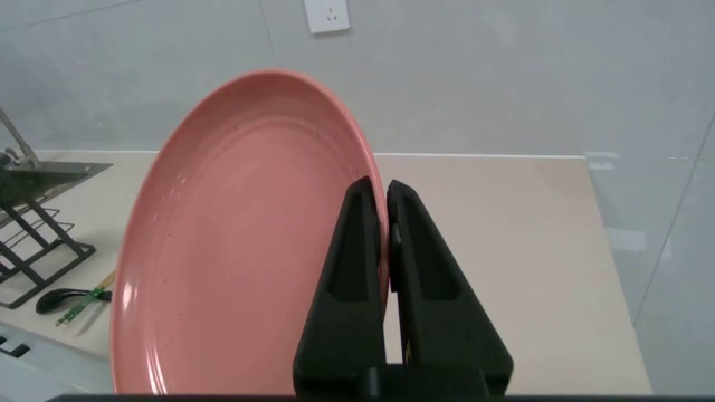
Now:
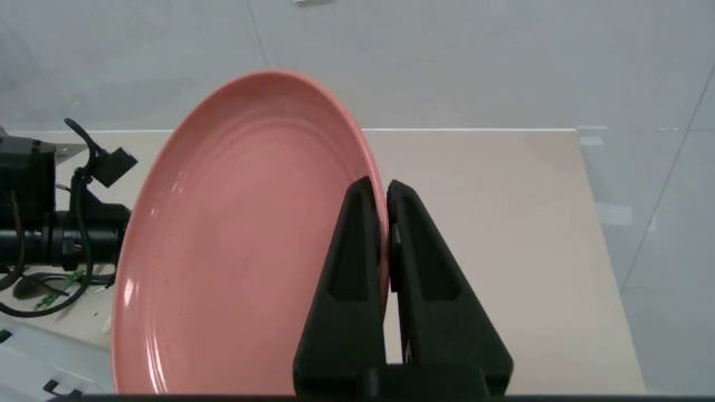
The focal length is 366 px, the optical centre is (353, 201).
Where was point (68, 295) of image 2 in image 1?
[89, 311]
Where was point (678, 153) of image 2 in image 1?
[689, 180]
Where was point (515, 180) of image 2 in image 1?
[525, 205]
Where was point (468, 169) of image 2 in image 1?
[479, 193]
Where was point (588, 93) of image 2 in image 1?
[596, 120]
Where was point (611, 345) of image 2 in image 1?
[625, 373]
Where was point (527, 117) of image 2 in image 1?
[537, 143]
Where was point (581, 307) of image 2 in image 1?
[593, 334]
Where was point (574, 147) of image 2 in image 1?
[584, 174]
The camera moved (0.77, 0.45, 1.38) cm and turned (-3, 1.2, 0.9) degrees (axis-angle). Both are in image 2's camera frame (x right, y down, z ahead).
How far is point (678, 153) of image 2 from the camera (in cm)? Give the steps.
Same point in image 1: (689, 180)
Lens distortion: small
With the camera's turn undone = (689, 180) rotated by (3, -1.2, -0.9) degrees = (676, 156)
Disparity in y = 156 − 153 = 3 px, too small to triangulate
Estimated depth ≈ 62.2 cm
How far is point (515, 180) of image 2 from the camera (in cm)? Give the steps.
Same point in image 1: (525, 205)
Lens distortion: small
With the camera's turn undone = (525, 205) rotated by (3, -1.2, -0.9) degrees = (516, 183)
Disparity in y = 183 − 180 = 3 px, too small to triangulate
Estimated depth ≈ 57.1 cm
